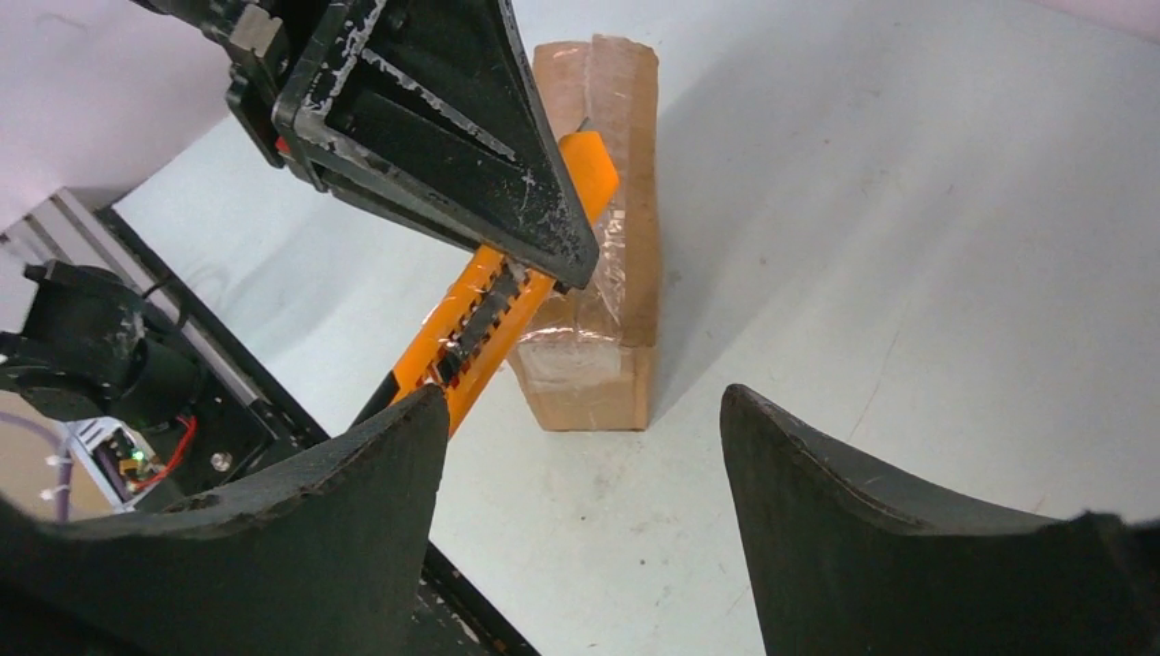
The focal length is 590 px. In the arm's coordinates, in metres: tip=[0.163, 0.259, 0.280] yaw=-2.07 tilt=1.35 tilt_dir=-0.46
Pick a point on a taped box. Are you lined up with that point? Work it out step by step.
Taped box: at (582, 358)
Where the gripper would land if it went straight down: (651, 538)
Gap right in the picture ≈ -0.022 m
Gap up in the picture ≈ 0.067 m
Picture right, in the arm's axes = (cos(yaw), sin(yaw)) = (cos(-2.07), sin(-2.07)) = (-0.479, -0.878)
Picture up, in the arm's axes = (-sin(yaw), cos(yaw)) = (0.878, -0.479)
Move = gap right × picture right + gap up × picture up = -0.022 × (-0.479, -0.878) + 0.067 × (0.878, -0.479) = (0.069, -0.013) m
New position = tip + move = (0.163, 0.259) + (0.069, -0.013) = (0.232, 0.246) m
Distance to move = √(0.069² + (-0.013)²) = 0.070 m
Lined up (within 0.02 m)? 0.070 ≥ 0.02, so no
